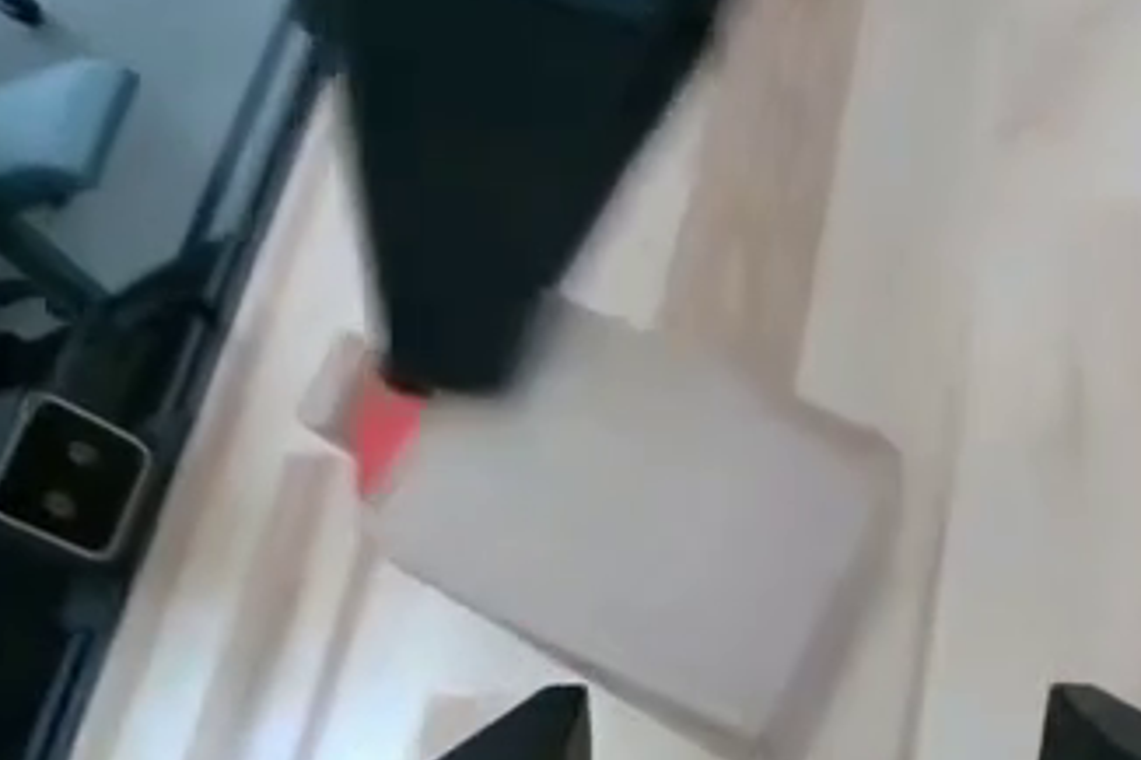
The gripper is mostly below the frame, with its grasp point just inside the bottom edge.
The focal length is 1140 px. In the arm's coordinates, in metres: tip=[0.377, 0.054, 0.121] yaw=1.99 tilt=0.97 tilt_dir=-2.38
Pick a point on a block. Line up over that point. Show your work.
Block: pixel (631, 555)
Spot straight below the gripper: (826, 737)
Error right in the image ≈ -0.007 m
Error up in the image ≈ 0.009 m
Image right, in the arm's axes = (cos(yaw), sin(yaw)) = (cos(1.99), sin(1.99)) = (-0.407, 0.913)
Image up, in the arm's axes = (-sin(yaw), cos(yaw)) = (-0.913, -0.407)
Move = error right × image right + error up × image up = -0.007 × (-0.407, 0.913) + 0.009 × (-0.913, -0.407) = (-0.005, -0.010) m
Target = tip + move = (0.377, 0.054) + (-0.005, -0.010) = (0.372, 0.044) m
Length of the move = √((-0.005)² + (-0.010)²) = 0.011 m
Lined up before the move (within 0.02 m)? 0.011 < 0.02, so yes
